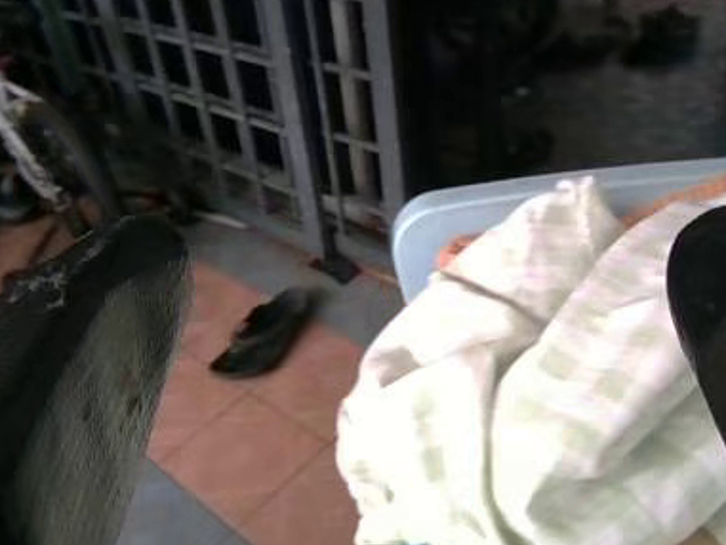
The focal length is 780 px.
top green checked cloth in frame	YES
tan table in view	NO
